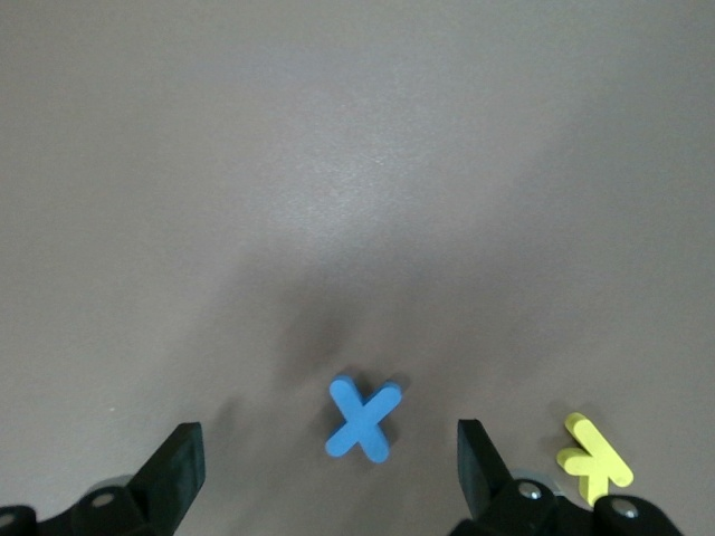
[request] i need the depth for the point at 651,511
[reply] around 9.4 centimeters
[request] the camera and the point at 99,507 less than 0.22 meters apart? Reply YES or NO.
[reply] YES
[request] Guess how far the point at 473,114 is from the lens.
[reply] around 17.3 centimeters
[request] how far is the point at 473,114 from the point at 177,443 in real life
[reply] around 15.9 centimeters
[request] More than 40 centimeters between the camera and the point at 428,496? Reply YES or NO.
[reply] NO
